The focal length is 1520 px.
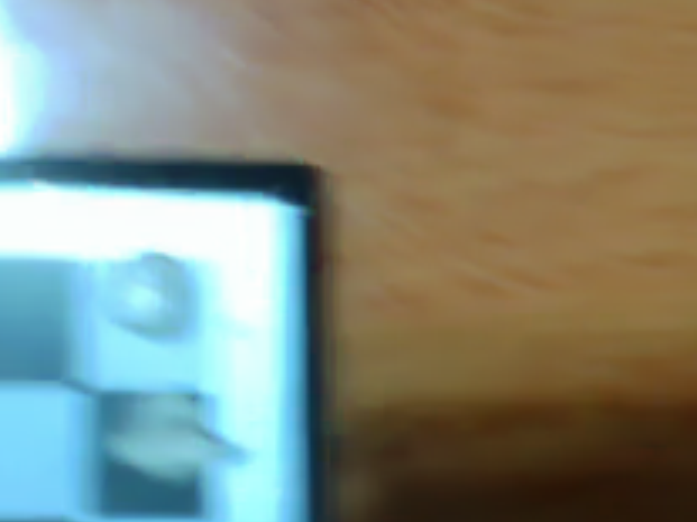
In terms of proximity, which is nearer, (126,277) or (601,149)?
(126,277)

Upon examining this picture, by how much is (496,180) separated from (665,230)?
1.28 inches

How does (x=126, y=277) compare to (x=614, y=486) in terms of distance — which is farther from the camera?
(x=614, y=486)

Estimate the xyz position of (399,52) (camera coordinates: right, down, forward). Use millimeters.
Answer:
(9, -38, 278)

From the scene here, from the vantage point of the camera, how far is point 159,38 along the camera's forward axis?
0.27 m

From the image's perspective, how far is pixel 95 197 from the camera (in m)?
0.26

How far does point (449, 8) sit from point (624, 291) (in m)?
0.06

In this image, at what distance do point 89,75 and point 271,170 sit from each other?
0.126 ft

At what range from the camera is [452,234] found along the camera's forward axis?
28.0cm

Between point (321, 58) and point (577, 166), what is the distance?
51 millimetres

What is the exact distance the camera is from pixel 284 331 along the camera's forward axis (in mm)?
263

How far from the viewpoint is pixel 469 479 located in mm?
280

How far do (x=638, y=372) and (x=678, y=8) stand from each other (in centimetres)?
6.7

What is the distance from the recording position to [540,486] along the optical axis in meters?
0.28

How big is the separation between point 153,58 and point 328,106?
3.3 centimetres

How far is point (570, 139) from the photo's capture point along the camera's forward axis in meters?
0.28

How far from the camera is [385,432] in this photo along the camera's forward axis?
0.28 meters

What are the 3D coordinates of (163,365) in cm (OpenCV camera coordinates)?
(-3.2, 1.8, 26.0)

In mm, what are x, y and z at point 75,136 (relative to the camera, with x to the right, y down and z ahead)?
(-49, -22, 272)

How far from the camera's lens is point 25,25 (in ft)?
0.89
